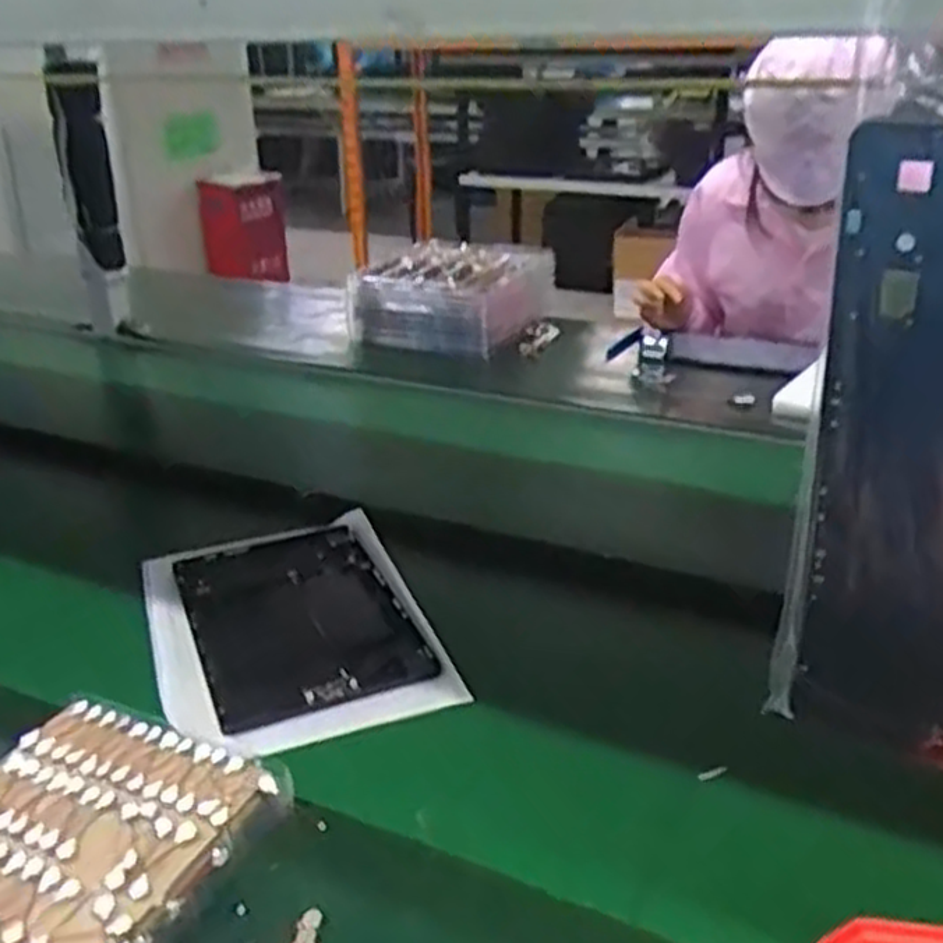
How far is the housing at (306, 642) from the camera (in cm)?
77.0
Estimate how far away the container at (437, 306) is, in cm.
139.0
